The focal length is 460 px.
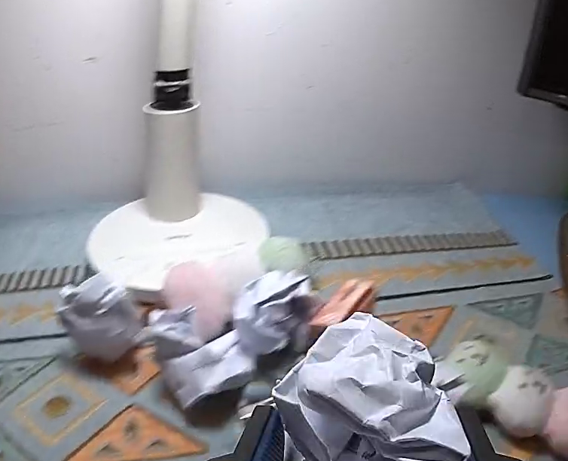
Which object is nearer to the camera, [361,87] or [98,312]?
[98,312]

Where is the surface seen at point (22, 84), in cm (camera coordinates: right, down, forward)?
(-25.4, -14.6, 37.9)

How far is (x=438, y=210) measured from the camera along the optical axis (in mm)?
489

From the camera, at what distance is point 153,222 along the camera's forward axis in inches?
15.64

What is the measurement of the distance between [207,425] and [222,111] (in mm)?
300

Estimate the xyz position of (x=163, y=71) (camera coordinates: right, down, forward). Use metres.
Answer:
(-0.098, -0.128, 0.348)

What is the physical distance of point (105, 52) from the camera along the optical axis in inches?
15.23

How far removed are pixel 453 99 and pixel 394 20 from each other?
118 millimetres

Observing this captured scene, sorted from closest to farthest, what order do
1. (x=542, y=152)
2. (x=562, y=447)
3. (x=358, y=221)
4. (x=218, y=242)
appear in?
(x=562, y=447) < (x=218, y=242) < (x=358, y=221) < (x=542, y=152)

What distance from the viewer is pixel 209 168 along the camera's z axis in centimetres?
46.4

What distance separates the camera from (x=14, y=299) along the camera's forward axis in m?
0.323

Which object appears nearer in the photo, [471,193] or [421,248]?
[421,248]

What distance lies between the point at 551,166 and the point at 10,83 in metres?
0.648

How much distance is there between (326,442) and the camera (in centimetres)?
8.9

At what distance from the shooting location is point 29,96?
386mm

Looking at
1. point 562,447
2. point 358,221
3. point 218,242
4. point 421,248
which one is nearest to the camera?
point 562,447

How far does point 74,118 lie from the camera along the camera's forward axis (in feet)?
1.339

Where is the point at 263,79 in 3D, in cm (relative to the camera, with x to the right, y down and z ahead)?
(-2.3, -14.7, 43.4)

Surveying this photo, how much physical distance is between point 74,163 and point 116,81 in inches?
3.55

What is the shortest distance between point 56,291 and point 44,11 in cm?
25.3

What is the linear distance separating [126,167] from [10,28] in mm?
190

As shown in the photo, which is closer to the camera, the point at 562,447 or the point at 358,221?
the point at 562,447

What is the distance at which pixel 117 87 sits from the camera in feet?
1.332
